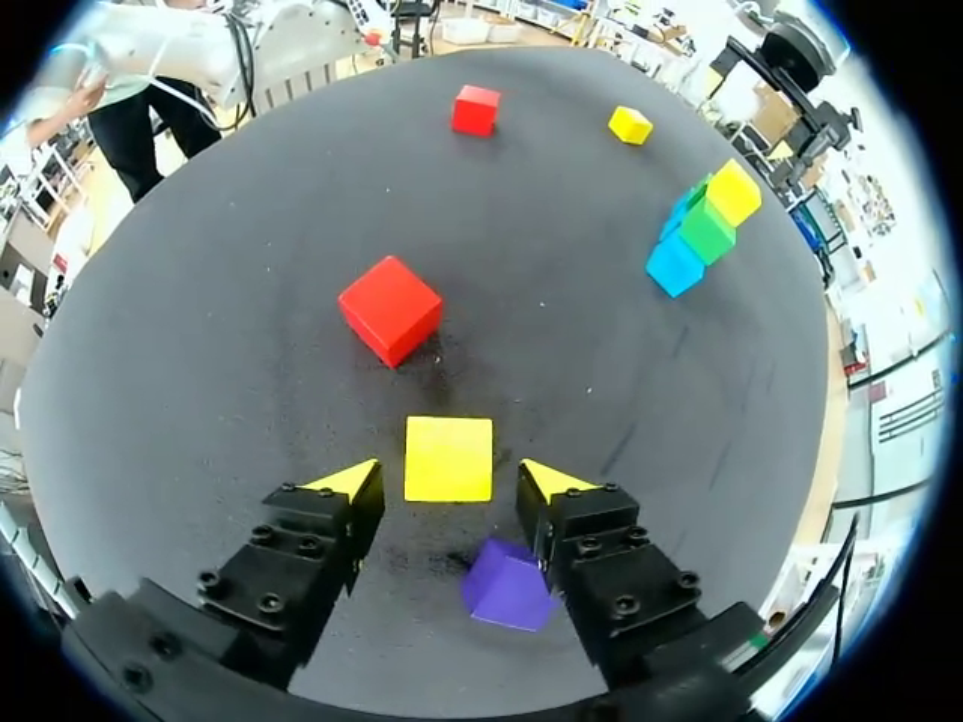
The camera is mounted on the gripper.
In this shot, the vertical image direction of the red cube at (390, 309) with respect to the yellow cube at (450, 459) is up.
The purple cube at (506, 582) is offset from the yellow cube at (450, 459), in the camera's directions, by 2.0 centimeters right, 4.7 centimeters down and 1.2 centimeters back.
